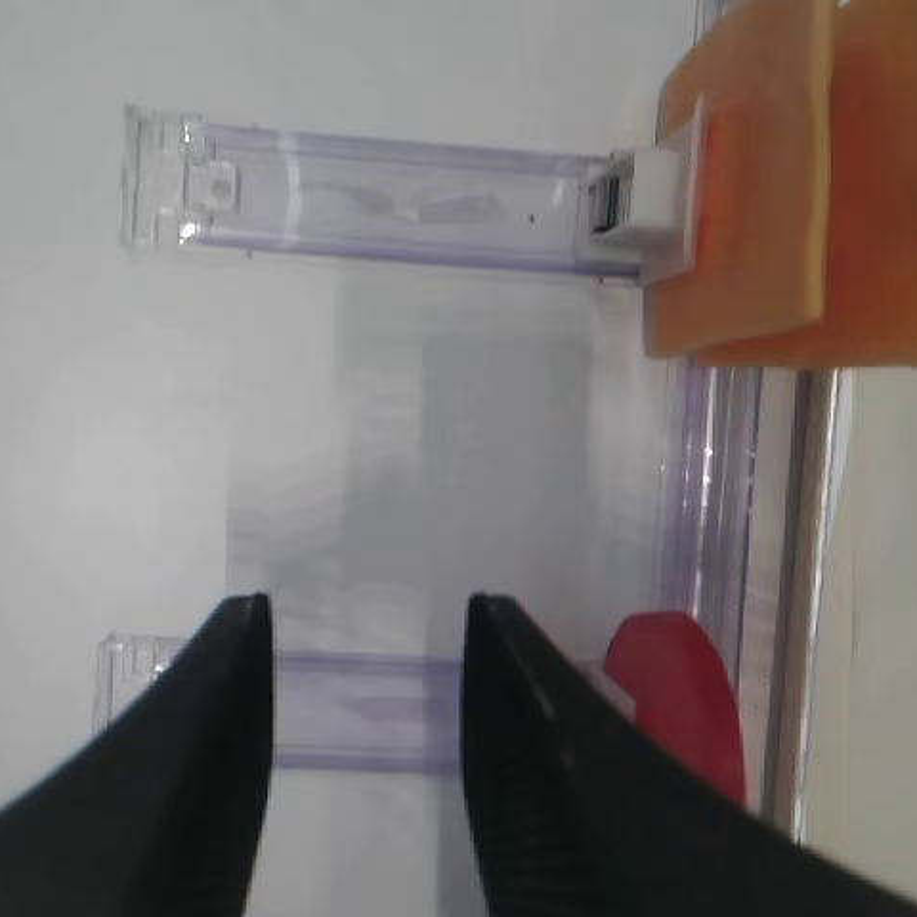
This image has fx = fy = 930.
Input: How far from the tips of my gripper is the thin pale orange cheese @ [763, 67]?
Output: around 16.3 centimeters
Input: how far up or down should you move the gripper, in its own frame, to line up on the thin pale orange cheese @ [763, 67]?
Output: up by 6.6 centimeters
